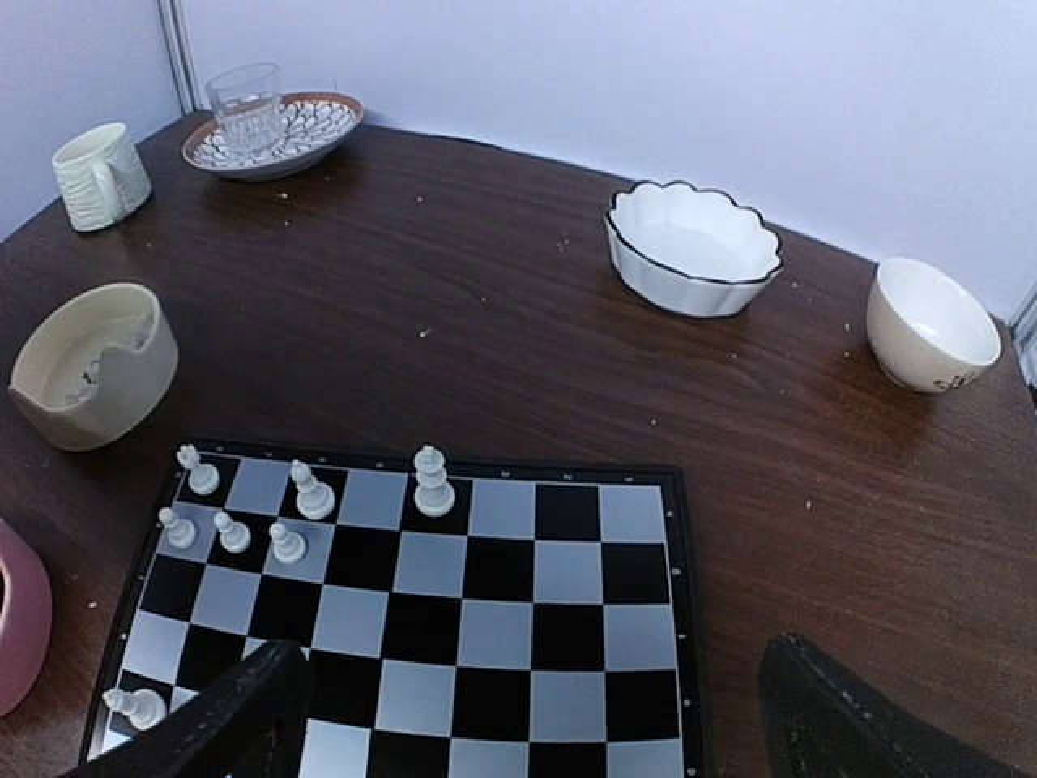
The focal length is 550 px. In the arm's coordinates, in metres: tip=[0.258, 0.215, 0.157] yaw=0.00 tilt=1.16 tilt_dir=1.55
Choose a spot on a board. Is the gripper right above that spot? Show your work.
Board: at (509, 636)
Going straight down, the gripper lands at: (522, 743)
Error right in the image: about -0.005 m
Error up in the image: about 0.048 m
Image right, in the arm's axes = (cos(yaw), sin(yaw)) = (cos(0.00), sin(0.00)) = (1.000, 0.000)
Image up, in the arm's axes = (-sin(yaw), cos(yaw)) = (0.000, 1.000)
Move = error right * image right + error up * image up = -0.005 * (1.000, 0.000) + 0.048 * (0.000, 1.000) = (-0.005, 0.048) m
Target = tip + move = (0.258, 0.215) + (-0.005, 0.048) = (0.253, 0.263) m
Length of the move = sqrt((-0.005)^2 + 0.048^2) = 0.048 m
Lined up (within 0.02 m)? 0.048 >= 0.02, so no
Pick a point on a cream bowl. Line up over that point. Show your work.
Cream bowl: at (927, 360)
Going straight down, the gripper lands at: (522, 743)
Error right in the image: about 0.277 m
Error up in the image: about 0.199 m
Image right, in the arm's axes = (cos(yaw), sin(yaw)) = (cos(0.00), sin(0.00)) = (1.000, 0.000)
Image up, in the arm's axes = (-sin(yaw), cos(yaw)) = (0.000, 1.000)
Move = error right * image right + error up * image up = 0.277 * (1.000, 0.000) + 0.199 * (0.000, 1.000) = (0.277, 0.199) m
Target = tip + move = (0.258, 0.215) + (0.277, 0.199) = (0.535, 0.414) m
Length of the move = sqrt(0.277^2 + 0.199^2) = 0.341 m
Lined up to begin with (within 0.02 m)? 0.341 >= 0.02, so no
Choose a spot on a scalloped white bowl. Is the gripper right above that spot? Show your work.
Scalloped white bowl: at (697, 252)
Going straight down, the gripper lands at: (522, 743)
Error right in the image: about 0.144 m
Error up in the image: about 0.351 m
Image right, in the arm's axes = (cos(yaw), sin(yaw)) = (cos(0.00), sin(0.00)) = (1.000, 0.000)
Image up, in the arm's axes = (-sin(yaw), cos(yaw)) = (0.000, 1.000)
Move = error right * image right + error up * image up = 0.144 * (1.000, 0.000) + 0.351 * (0.000, 1.000) = (0.144, 0.351) m
Target = tip + move = (0.258, 0.215) + (0.144, 0.351) = (0.402, 0.566) m
Length of the move = sqrt(0.144^2 + 0.351^2) = 0.379 m
Lined up (within 0.02 m)? 0.379 >= 0.02, so no
